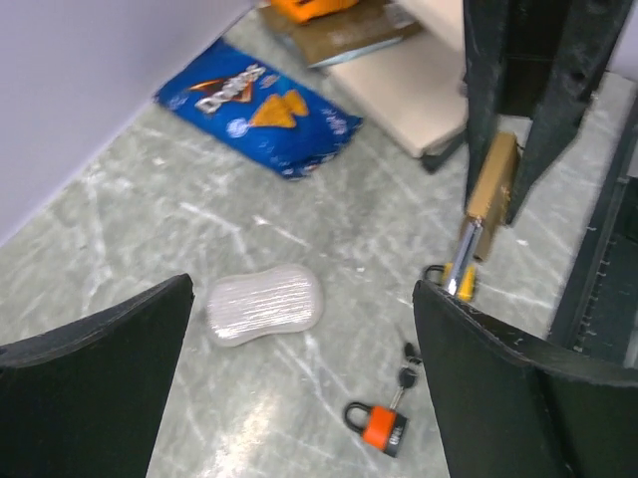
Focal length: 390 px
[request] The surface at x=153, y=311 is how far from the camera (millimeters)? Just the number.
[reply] 115
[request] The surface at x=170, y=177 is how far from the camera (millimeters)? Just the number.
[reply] 601
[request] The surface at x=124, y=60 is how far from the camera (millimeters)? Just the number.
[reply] 581
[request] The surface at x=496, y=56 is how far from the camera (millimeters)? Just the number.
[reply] 194
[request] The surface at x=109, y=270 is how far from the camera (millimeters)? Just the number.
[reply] 538
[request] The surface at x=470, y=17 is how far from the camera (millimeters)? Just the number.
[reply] 190
